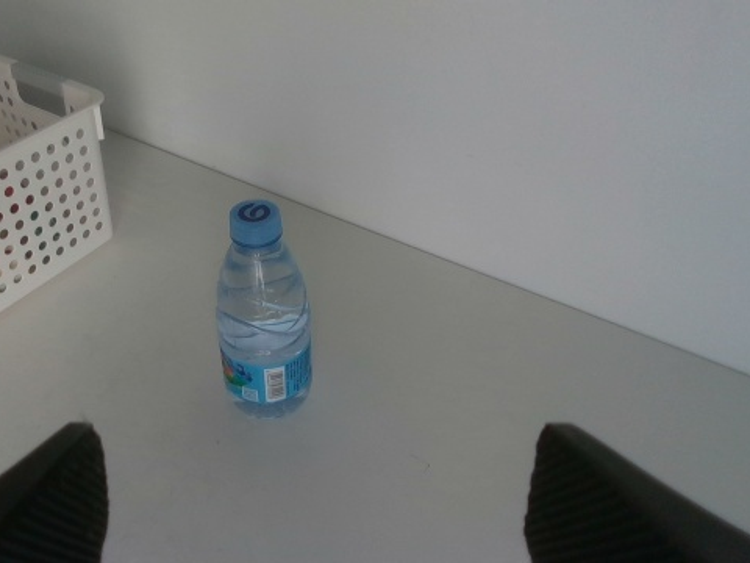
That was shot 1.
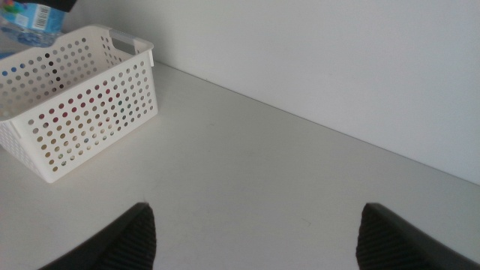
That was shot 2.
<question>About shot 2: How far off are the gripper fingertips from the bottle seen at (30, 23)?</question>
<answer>About 41 cm</answer>
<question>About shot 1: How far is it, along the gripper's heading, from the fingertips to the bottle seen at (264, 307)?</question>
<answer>About 31 cm</answer>
